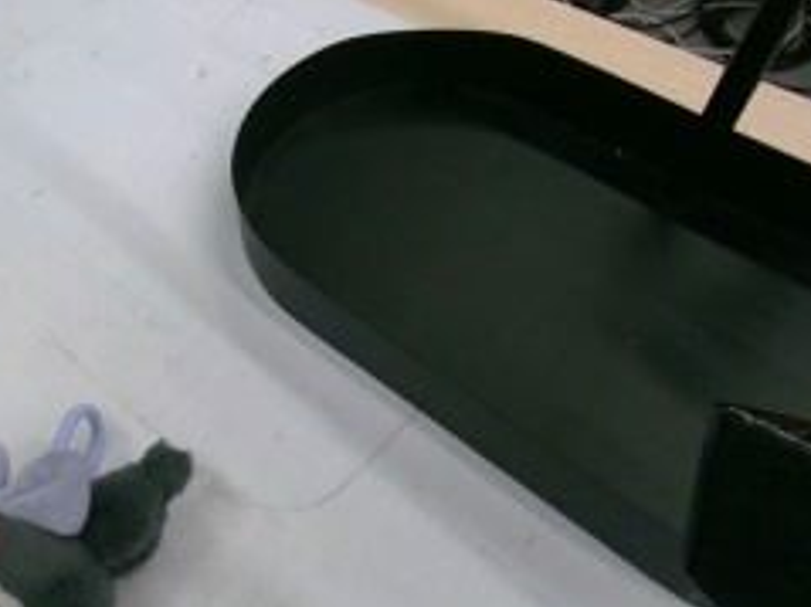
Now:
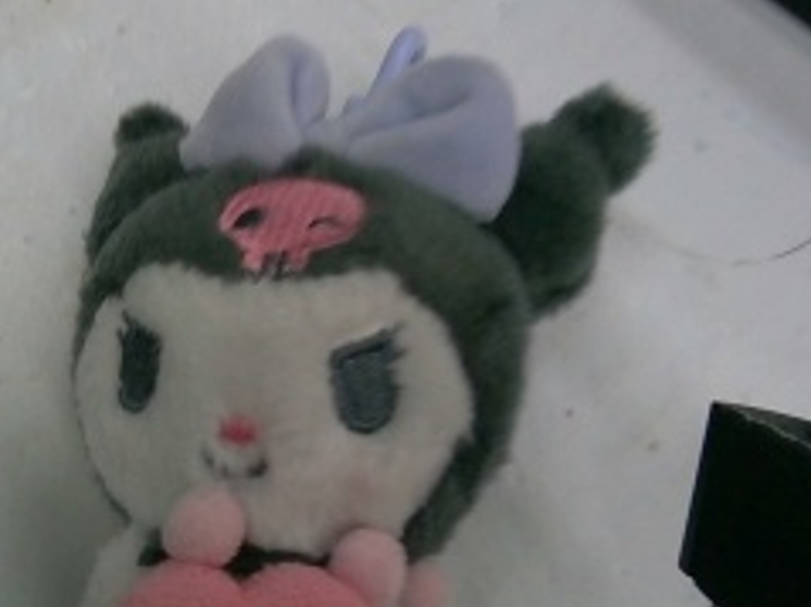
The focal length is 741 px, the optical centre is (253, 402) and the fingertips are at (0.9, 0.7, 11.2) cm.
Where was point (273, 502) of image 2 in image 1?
out of view
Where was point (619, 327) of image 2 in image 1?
[223, 559]
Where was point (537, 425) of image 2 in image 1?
out of view
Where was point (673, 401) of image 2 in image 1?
[253, 603]
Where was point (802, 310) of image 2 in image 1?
[331, 535]
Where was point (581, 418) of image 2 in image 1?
out of view
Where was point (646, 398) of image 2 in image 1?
[237, 603]
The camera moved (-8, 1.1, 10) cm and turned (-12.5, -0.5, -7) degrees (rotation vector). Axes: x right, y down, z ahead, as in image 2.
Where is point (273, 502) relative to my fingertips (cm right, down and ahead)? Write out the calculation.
In image 1: out of view, so can't triangulate
Depth ≈ 8.4 cm
Right of the camera = (x - centre x) * depth / focal length = (273 - 253) * 8.4 / 741 = 0.2 cm
Down from the camera = (y - centre y) * depth / focal length = (502 - 402) * 8.4 / 741 = 1.1 cm
Offset = (right, down, depth) - fingertips = (0.2, 1.1, 8.4) - (0.9, 0.7, 11.2) = (-0.7, 0.4, -2.8) cm
Between the fingers? maybe
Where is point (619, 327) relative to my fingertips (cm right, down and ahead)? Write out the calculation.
In image 1: (223, 559)
Lens distortion: small
With the camera's turn undone = (223, 559) rotated by (12.5, 0.5, 7) degrees = (221, 391)
Disparity in x = 221 - 619 = -398 px
Pixels from centre = 221 - 253 = -32 px
Depth = (focal length * move right - pixels from centre * move ahead) / disparity = (741 * (-8) - (-32) * 10) / (-398) = (-5928 - (-320)) / (-398) = -5608 / (-398) = 14.1 cm
Right of the camera = (x - centre x) * depth / focal length = (619 - 253) * 14.1 / 741 = 7.0 cm
Down from the camera = (y - centre y) * depth / focal length = (327 - 402) * 14.1 / 741 = -1.4 cm
Offset = (right, down, depth) - fingertips = (7.0, -1.4, 14.1) - (0.9, 0.7, 11.2) = (6.1, -2.1, 2.9) cm
Between the fingers? no
